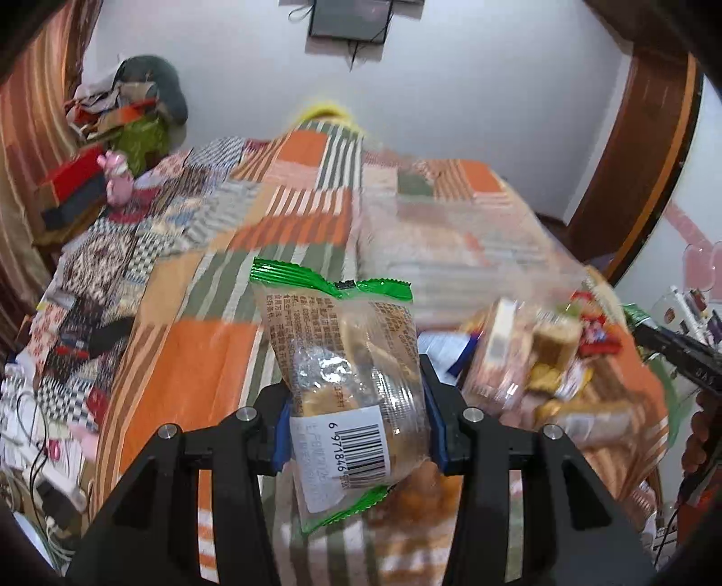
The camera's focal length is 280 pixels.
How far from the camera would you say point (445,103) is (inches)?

51.7

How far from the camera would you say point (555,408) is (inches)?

6.3

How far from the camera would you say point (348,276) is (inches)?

12.7

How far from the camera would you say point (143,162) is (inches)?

34.5

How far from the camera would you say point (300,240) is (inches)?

13.9

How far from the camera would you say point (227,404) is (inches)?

7.7

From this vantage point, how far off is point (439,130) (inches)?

57.0

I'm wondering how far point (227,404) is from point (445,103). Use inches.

69.2

